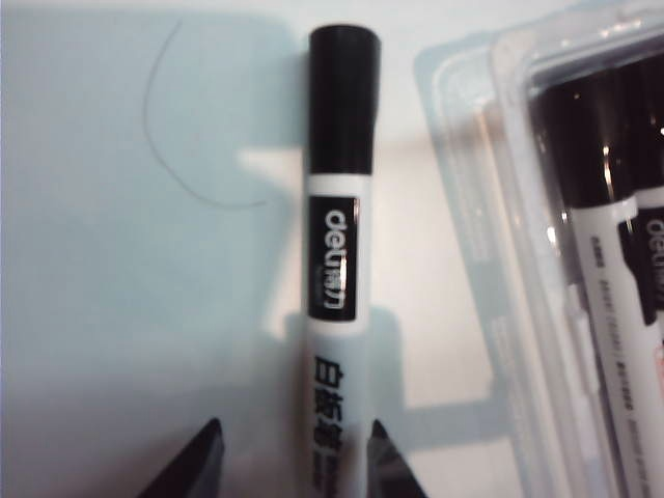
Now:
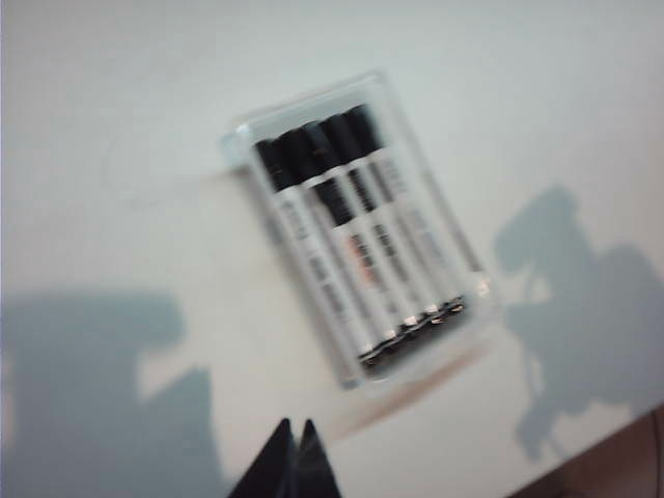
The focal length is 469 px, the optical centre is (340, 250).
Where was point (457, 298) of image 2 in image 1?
out of view
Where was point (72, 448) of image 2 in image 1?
out of view
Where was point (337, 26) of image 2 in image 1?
out of view
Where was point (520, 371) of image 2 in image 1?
out of view
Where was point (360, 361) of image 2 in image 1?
out of view
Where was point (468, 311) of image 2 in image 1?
out of view
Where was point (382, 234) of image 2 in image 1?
out of view
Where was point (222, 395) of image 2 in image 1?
out of view
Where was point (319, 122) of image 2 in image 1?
out of view
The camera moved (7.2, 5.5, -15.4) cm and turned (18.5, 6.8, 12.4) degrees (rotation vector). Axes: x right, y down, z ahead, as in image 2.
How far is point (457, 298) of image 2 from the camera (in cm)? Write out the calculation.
In image 1: out of view, so can't triangulate
Depth: about 28.3 cm
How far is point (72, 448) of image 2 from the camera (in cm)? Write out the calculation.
In image 1: out of view, so can't triangulate
Depth: about 22.1 cm
